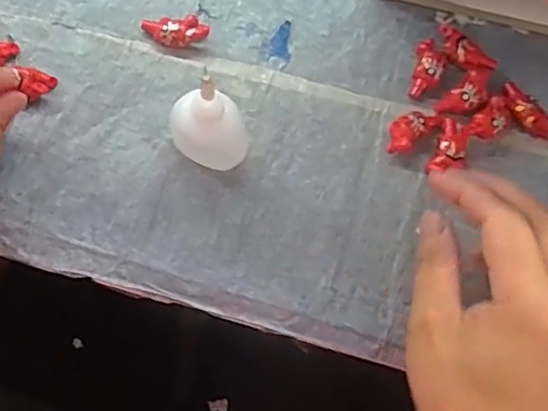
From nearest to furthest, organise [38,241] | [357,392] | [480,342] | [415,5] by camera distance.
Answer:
[480,342] → [38,241] → [415,5] → [357,392]

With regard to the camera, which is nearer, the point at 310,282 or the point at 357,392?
the point at 310,282

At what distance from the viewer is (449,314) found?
299 millimetres

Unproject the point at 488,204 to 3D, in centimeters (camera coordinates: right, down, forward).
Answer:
(9.5, -0.2, 29.6)

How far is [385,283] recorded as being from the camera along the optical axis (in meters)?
0.358

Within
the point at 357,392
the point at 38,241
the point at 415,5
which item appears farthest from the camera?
the point at 357,392

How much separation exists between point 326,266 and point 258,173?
65mm

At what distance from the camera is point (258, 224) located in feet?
1.169

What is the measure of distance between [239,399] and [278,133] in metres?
0.219

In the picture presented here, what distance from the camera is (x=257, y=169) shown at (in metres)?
0.364

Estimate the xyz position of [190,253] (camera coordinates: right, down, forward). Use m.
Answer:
(-0.048, 0.027, 0.350)

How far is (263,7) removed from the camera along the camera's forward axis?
38.7 centimetres

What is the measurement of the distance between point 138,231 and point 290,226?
0.284 ft

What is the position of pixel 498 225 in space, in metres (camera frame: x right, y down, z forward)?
(0.097, 0.007, 0.290)

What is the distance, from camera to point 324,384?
0.470 metres

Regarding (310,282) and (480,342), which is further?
(310,282)

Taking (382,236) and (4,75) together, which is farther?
(382,236)

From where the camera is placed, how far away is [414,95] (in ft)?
1.257

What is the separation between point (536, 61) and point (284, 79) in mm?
158

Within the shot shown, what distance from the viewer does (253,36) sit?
38.2 cm

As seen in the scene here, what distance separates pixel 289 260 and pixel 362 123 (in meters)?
0.094

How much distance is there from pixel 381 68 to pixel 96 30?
0.590 feet

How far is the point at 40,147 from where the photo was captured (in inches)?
13.81
